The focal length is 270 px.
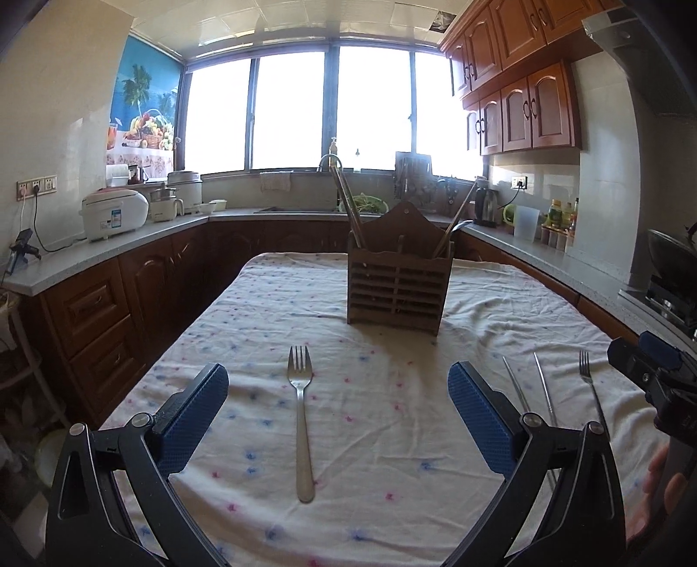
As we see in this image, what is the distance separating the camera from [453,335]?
37.7cm

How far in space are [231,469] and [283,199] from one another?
1.90m

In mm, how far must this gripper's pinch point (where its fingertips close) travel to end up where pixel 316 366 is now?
190

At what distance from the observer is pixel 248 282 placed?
56.4 cm

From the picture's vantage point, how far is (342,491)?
15.9cm

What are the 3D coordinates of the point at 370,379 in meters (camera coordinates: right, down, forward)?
(0.040, 0.105, 0.290)

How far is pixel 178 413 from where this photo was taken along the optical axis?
0.07m

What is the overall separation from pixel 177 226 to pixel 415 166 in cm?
147.0

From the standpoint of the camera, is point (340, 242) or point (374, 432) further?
point (340, 242)

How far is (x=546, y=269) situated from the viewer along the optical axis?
63.7 cm

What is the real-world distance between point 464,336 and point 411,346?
0.09m

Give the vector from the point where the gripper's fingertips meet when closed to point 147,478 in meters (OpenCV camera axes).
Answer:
(-0.044, 0.010, -0.092)

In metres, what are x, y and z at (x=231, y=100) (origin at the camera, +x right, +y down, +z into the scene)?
(-0.892, -1.590, 1.786)

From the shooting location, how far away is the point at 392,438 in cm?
20.9

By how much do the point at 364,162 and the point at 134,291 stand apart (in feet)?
5.83

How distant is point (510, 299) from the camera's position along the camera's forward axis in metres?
0.50

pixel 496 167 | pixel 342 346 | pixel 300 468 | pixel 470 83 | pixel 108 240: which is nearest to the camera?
pixel 300 468

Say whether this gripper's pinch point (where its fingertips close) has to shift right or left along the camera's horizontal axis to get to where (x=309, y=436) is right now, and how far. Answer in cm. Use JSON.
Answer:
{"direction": "left", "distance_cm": 2.3}

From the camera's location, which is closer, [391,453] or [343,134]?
[391,453]

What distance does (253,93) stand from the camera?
176.2cm

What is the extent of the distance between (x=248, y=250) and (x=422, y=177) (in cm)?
120.2

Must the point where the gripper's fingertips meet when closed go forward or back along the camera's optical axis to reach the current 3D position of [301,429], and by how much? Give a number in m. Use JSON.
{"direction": "forward", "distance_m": 0.086}

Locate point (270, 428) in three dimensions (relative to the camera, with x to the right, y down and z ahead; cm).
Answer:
(-5.9, 13.0, 21.6)

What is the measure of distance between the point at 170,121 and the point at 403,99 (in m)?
1.98

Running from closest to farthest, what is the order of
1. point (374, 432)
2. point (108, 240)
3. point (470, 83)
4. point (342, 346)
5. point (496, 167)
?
point (374, 432) < point (342, 346) < point (108, 240) < point (470, 83) < point (496, 167)

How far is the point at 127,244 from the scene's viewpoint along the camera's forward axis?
0.79 metres

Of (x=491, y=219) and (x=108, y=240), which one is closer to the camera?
(x=108, y=240)
